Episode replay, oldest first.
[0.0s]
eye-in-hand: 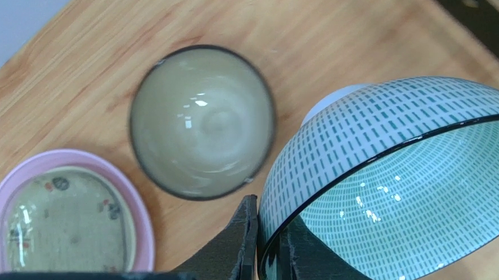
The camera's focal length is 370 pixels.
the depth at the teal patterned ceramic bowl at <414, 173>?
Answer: Around 17.0 centimetres
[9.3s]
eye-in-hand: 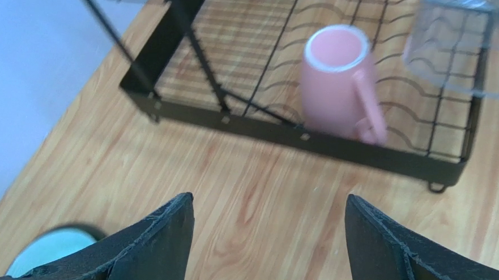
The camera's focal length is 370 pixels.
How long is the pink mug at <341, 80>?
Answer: Around 11.2 centimetres
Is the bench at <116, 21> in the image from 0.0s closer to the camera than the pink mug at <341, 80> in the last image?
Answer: No
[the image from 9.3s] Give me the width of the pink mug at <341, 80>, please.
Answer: Around 7.3 centimetres
